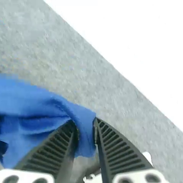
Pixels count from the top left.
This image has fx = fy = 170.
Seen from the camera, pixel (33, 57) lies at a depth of 43.1 centimeters.
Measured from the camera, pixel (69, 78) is 45.8 centimeters away.
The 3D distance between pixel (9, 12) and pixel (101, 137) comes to 46.7 centimeters.
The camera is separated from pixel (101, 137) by 10.8 centimeters.
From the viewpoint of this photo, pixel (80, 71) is 48.9 centimeters away.
